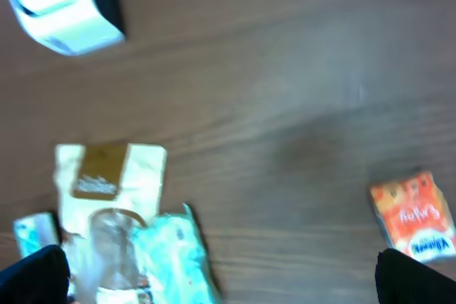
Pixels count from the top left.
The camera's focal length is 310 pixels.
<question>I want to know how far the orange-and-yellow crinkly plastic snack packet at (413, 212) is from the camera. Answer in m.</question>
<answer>0.266</answer>
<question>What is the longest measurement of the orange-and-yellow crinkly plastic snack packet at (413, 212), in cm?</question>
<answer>7.4</answer>
